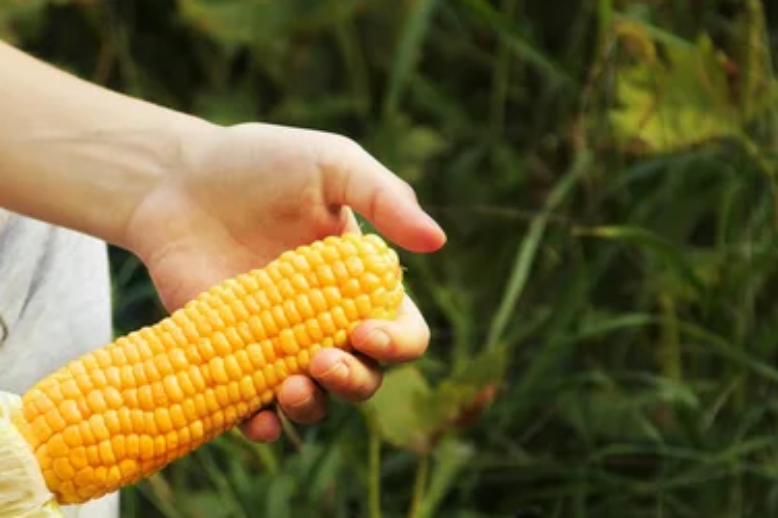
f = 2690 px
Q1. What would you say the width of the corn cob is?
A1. 4.8cm

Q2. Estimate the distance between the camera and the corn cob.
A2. 104.3cm

